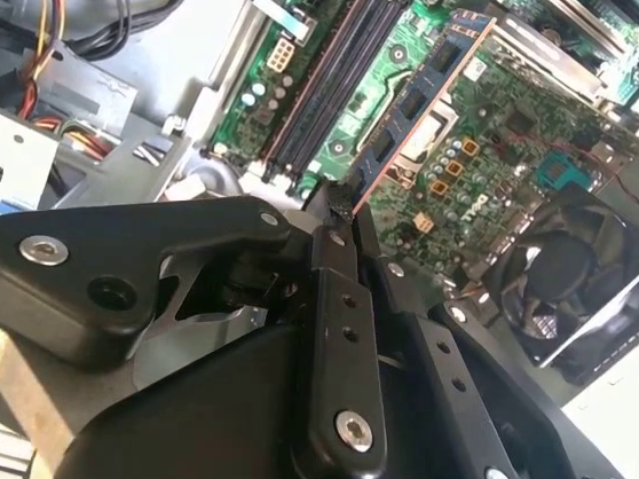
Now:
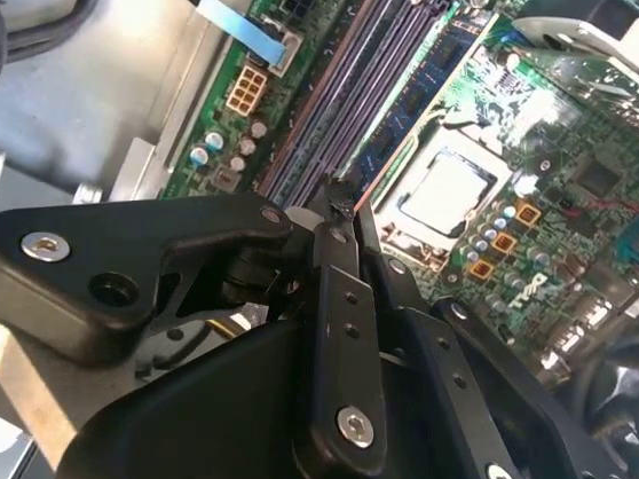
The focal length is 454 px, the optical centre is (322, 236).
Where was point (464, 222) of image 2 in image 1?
[426, 152]
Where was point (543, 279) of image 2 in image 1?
[485, 198]
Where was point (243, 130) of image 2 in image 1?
[276, 82]
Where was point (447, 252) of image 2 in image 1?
[414, 174]
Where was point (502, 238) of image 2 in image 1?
[453, 165]
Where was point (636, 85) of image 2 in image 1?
[510, 51]
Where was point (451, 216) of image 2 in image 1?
[416, 146]
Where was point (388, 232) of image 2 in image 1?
hidden
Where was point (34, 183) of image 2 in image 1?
[135, 118]
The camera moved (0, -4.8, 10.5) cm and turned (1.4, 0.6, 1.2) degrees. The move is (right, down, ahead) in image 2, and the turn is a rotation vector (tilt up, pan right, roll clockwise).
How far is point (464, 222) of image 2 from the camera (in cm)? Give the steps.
Same point in image 1: (426, 152)
Lens distortion: small
Without the rotation = (426, 152) rotated by (-1.4, -0.6, -1.2) degrees = (419, 162)
Shift in y = 162 - 222 = -60 px
Pixels from centre = 162 - 236 = -74 px
Depth = (focal length * move down - pixels from centre * move ahead) / shift = (454 * (-4.8) - (-74) * 10.5) / (-60) = (-2179.2 - (-777)) / (-60) = -1402.2 / (-60) = 23.4 cm
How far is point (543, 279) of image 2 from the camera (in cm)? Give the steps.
Same point in image 1: (485, 198)
Lens distortion: small
Without the rotation = (485, 198) rotated by (-1.4, -0.6, -1.2) degrees = (479, 206)
Shift in y = 206 - 279 = -73 px
Pixels from centre = 206 - 236 = -30 px
Depth = (focal length * move down - pixels from centre * move ahead) / shift = (454 * (-4.8) - (-30) * 10.5) / (-73) = (-2179.2 - (-315)) / (-73) = -1864.2 / (-73) = 25.5 cm
